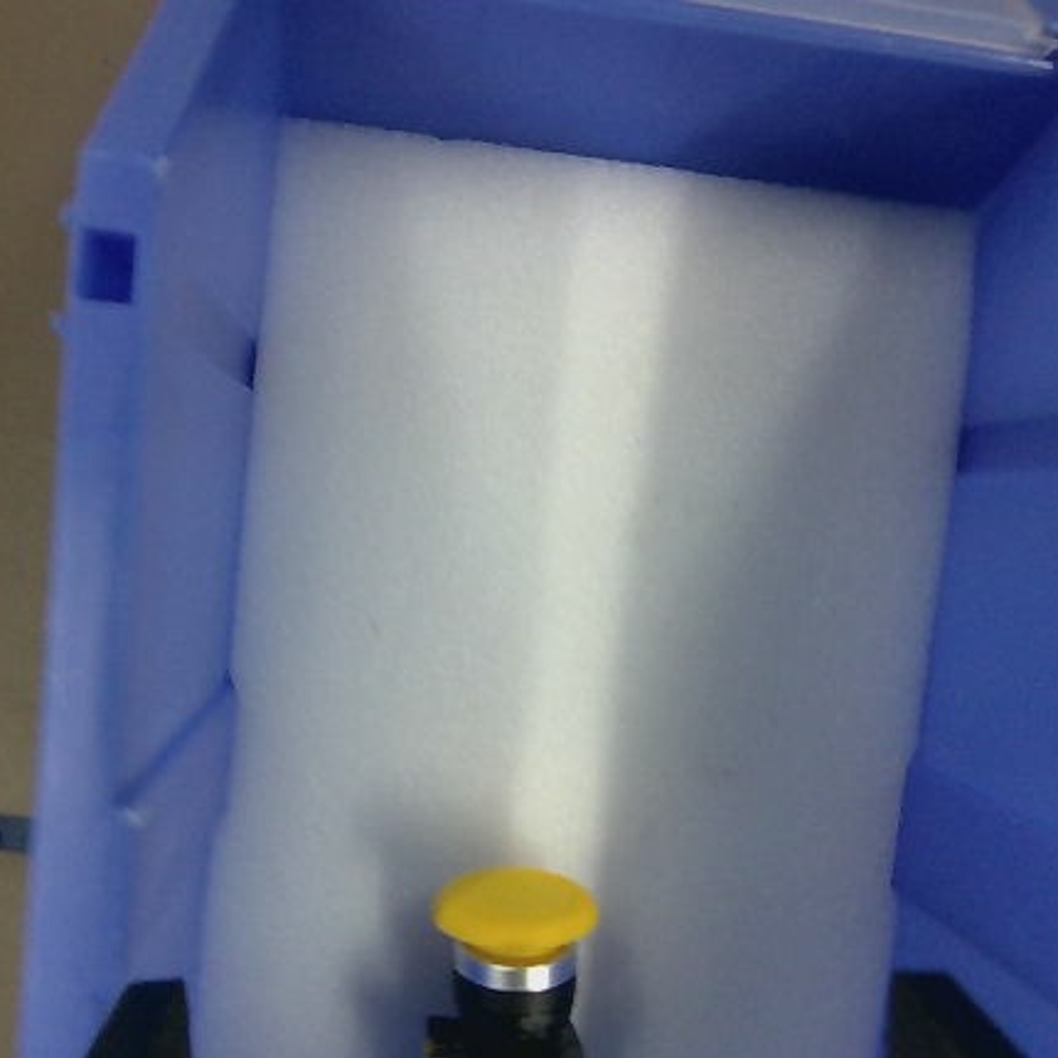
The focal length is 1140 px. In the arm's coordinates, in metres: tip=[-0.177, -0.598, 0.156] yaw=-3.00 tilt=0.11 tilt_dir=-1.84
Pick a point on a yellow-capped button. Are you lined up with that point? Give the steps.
Yellow-capped button: at (517, 916)
Going straight down, the gripper lands at: (476, 815)
Gap right in the image ≈ 0.008 m
Gap up in the image ≈ -0.020 m
Image right, in the arm's axes = (cos(yaw), sin(yaw)) = (cos(-3.00), sin(-3.00)) = (-0.990, -0.141)
Image up, in the arm's axes = (-sin(yaw), cos(yaw)) = (0.141, -0.990)
Move = gap right × image right + gap up × image up = 0.008 × (-0.990, -0.141) + (-0.020) × (0.141, -0.990) = (-0.011, 0.019) m
New position = tip + move = (-0.177, -0.598) + (-0.011, 0.019) = (-0.188, -0.579) m
Length of the move = √((-0.011)² + 0.019²) = 0.022 m
Lined up (within 0.02 m)? 0.022 ≥ 0.02, so no
